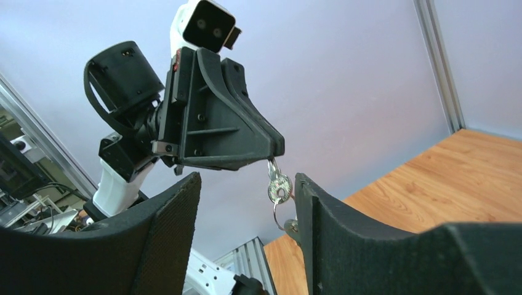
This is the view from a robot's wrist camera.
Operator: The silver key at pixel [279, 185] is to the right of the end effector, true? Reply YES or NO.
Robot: YES
